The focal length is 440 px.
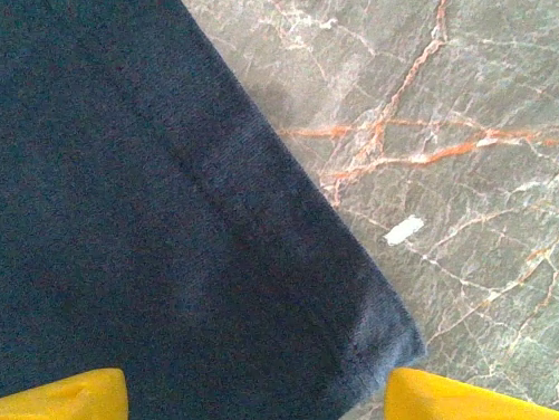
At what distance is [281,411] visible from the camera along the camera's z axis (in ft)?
0.39

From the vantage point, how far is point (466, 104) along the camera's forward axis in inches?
4.49

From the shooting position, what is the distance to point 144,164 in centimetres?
10.6

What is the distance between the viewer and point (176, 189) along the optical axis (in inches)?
4.24

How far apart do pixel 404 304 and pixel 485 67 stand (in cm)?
6.5

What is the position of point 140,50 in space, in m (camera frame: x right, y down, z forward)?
(-0.033, -0.037, 0.101)

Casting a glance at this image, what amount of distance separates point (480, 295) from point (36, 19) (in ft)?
0.44

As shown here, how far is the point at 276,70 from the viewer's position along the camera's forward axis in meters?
0.11

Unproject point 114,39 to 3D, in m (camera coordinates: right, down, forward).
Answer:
(-0.039, -0.040, 0.101)

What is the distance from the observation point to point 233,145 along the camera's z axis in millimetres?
107

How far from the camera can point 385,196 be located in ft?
0.38

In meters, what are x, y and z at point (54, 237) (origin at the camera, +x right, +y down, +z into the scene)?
(-0.057, 0.007, 0.106)

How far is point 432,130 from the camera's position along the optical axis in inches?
4.50

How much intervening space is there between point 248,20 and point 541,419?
9.8 centimetres

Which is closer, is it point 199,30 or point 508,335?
point 199,30

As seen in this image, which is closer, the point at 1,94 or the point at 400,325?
the point at 1,94

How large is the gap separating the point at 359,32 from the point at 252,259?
6.2 cm

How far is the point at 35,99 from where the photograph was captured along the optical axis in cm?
10.1

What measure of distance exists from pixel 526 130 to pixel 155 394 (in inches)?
4.75

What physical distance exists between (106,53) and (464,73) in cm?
8.8

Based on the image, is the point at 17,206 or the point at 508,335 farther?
the point at 508,335
